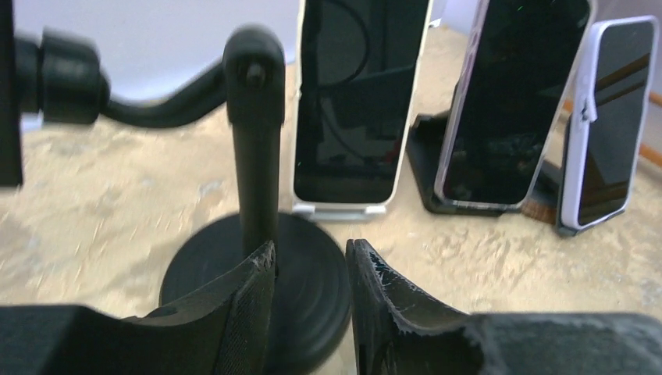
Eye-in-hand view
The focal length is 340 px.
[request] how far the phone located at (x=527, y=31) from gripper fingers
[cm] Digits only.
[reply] 18.9
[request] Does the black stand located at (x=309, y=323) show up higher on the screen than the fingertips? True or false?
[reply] False
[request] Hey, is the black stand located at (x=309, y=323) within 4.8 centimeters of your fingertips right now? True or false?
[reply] False
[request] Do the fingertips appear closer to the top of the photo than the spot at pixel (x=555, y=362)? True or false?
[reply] True
